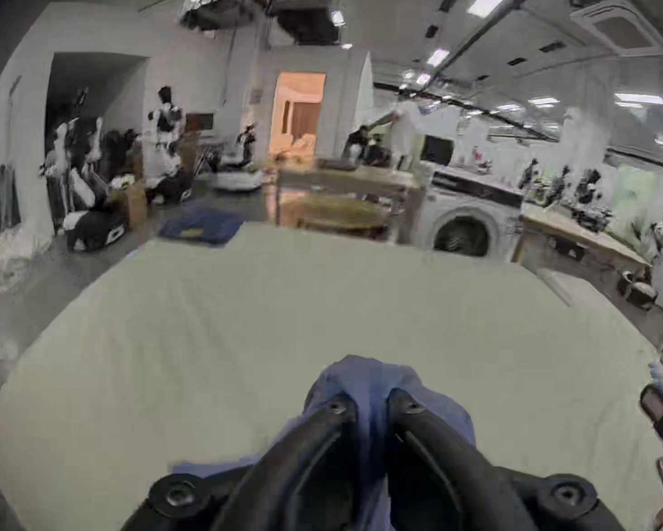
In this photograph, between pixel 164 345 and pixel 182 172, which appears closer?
pixel 164 345

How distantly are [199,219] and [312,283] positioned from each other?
1.704ft

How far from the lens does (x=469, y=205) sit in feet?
3.947

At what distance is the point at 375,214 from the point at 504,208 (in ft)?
2.819

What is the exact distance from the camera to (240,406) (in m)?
0.336

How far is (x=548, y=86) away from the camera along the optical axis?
4.303m

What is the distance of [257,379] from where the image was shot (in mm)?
383

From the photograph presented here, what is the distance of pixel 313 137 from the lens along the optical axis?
5667 mm

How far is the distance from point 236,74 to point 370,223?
17.597ft

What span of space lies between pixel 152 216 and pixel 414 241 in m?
2.862

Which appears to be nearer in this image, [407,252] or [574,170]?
[407,252]

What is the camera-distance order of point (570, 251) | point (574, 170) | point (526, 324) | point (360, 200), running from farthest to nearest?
1. point (574, 170)
2. point (570, 251)
3. point (360, 200)
4. point (526, 324)

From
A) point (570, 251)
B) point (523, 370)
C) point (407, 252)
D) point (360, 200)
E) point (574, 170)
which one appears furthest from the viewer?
point (574, 170)

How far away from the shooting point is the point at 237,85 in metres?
4.534

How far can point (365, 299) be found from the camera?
0.609 metres

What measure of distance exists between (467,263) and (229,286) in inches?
31.72

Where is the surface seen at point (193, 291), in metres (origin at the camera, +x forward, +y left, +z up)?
(0.560, 0.329, -0.056)

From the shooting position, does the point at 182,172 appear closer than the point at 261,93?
Yes

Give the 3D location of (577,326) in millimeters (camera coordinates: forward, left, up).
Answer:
(540, -767, -186)

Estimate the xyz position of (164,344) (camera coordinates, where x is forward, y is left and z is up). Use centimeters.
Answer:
(41.1, 31.9, -14.1)

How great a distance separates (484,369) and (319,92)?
634.0 centimetres

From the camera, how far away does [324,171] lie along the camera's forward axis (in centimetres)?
138.5

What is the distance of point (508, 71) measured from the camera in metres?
4.730
